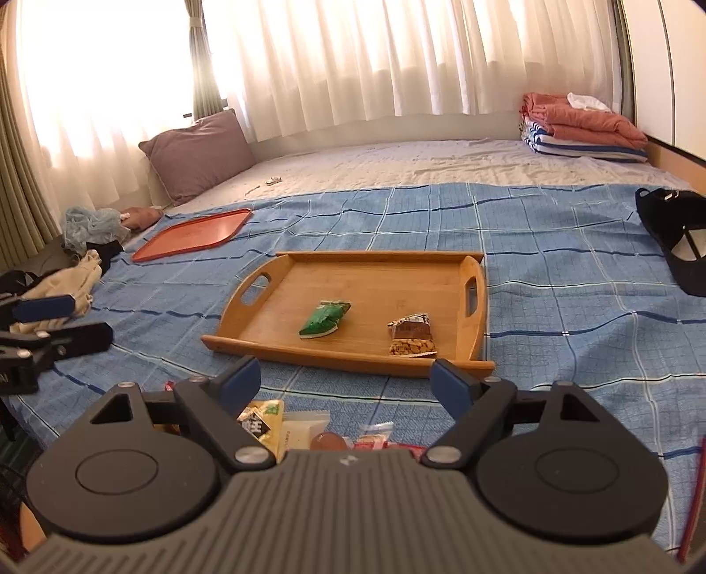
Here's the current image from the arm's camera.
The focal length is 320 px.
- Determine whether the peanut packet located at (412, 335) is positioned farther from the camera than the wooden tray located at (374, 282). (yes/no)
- No.
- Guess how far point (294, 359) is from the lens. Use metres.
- 0.384 metres.
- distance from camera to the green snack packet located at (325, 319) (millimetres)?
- 418 millimetres.
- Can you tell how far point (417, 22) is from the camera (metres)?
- 1.196 metres.
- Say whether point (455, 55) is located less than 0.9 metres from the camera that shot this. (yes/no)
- No.
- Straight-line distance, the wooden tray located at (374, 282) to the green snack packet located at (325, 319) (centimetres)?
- 12.5 centimetres.
